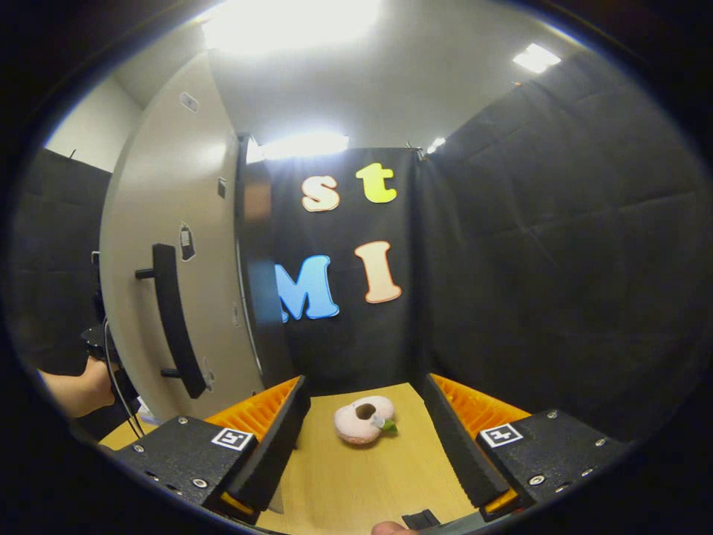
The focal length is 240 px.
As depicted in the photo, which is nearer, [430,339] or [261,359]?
[261,359]

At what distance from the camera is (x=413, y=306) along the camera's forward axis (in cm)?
99.6

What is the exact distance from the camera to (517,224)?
610 mm

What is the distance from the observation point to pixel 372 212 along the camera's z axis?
3.591 feet

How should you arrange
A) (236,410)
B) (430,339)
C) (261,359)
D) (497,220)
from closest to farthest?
1. (236,410)
2. (261,359)
3. (497,220)
4. (430,339)

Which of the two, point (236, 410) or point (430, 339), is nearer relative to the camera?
point (236, 410)

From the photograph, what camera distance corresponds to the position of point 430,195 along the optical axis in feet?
3.326

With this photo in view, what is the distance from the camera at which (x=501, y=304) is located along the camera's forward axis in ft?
2.181

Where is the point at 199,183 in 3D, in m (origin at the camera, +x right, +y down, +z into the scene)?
(-0.229, -0.140, 0.266)

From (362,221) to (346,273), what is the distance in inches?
11.43

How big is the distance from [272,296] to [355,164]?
35.71 inches

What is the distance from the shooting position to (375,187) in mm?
1126

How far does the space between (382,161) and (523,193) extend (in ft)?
2.652

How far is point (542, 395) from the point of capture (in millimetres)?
443

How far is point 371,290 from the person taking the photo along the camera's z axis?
999 millimetres

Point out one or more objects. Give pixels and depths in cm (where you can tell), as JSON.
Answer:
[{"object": "wooden table", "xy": [363, 475]}, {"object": "small plush toy", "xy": [363, 420], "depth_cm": 50.1}]

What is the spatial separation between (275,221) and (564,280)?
1167mm

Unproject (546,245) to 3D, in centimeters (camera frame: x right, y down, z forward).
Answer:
(54.4, -7.6, 51.3)
